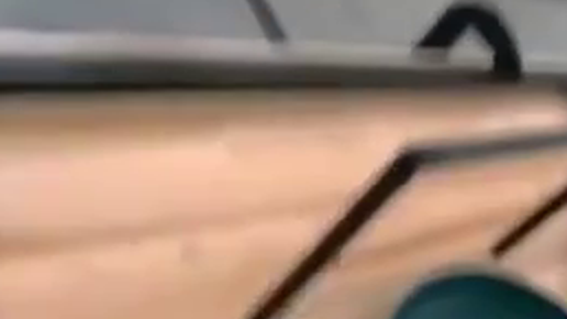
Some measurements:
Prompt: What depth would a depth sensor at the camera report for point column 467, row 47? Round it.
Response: 28 in.

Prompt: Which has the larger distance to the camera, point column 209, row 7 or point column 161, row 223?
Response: Point column 209, row 7.

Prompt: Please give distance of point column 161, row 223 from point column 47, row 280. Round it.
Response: 3 in.

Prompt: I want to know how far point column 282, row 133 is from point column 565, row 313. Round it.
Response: 9 in.

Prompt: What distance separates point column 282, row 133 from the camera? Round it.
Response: 20 in.

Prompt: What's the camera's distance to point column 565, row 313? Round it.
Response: 16 in.

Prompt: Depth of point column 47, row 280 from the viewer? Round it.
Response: 14 in.

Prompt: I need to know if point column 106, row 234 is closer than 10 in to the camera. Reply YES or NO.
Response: NO.

